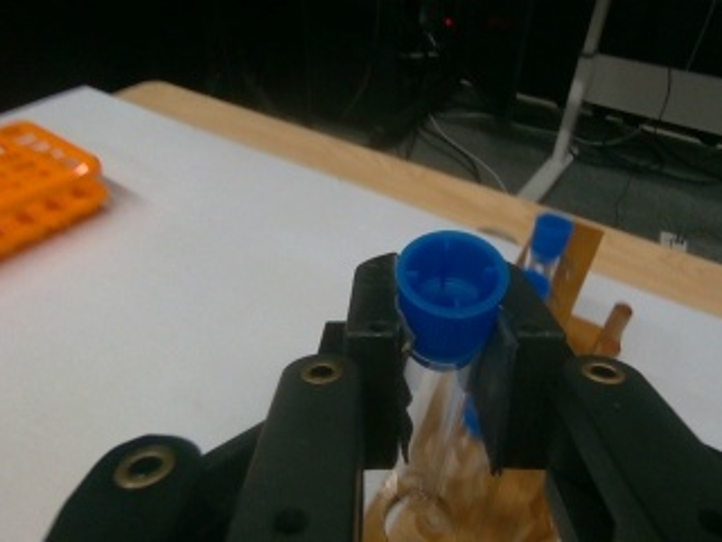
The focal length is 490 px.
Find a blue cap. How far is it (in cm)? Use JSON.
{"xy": [450, 267], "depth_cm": 8.7}
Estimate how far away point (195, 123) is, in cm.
59.6
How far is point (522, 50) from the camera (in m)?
1.516
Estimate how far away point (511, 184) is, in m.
1.675
